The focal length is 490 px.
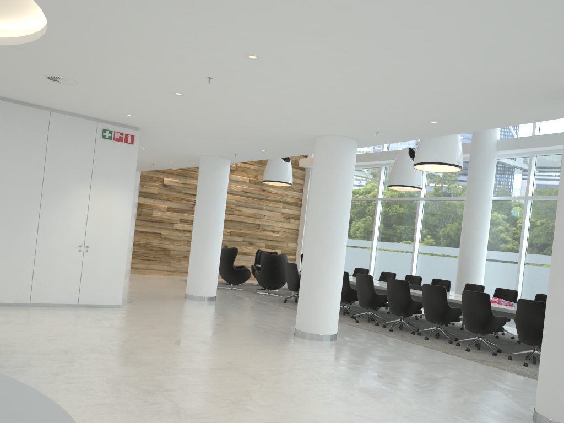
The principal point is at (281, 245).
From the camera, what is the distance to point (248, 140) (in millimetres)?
8431

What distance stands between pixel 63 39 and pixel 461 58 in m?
3.65

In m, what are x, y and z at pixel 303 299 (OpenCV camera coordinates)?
(0.33, 0.83, 7.45)

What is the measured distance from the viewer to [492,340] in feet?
30.0

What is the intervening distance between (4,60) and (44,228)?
288cm

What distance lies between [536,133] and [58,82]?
10.8 meters

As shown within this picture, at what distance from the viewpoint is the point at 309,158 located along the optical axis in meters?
17.6

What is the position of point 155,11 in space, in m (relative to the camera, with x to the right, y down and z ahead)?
(-0.99, -1.84, 3.84)

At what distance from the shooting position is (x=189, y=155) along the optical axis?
35.2ft

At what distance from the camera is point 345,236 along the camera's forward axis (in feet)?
24.5

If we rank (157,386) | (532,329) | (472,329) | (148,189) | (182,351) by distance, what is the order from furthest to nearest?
(148,189) → (472,329) → (532,329) → (182,351) → (157,386)

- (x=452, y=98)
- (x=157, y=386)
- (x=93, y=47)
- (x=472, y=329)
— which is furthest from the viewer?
(x=472, y=329)

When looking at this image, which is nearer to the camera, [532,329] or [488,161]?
[532,329]

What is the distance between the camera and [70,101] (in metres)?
7.03

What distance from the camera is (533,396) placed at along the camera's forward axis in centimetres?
544

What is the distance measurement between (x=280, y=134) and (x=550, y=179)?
25.0ft

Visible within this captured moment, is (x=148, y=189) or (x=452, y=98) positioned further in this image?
(x=148, y=189)

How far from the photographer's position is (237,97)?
19.5ft

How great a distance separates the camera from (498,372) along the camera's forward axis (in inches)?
257

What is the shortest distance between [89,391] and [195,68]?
327 cm

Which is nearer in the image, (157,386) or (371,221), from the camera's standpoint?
(157,386)

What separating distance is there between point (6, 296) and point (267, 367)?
448 centimetres

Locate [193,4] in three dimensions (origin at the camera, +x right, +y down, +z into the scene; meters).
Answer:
(-0.66, -1.80, 3.64)
